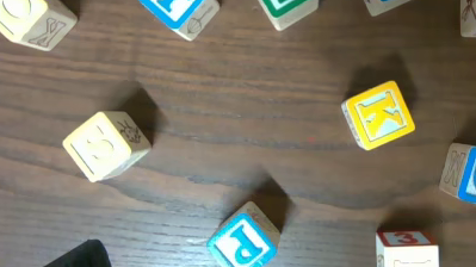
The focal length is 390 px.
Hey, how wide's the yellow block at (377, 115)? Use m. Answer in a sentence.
From the image, the width of the yellow block at (377, 115) is estimated at 0.032 metres.

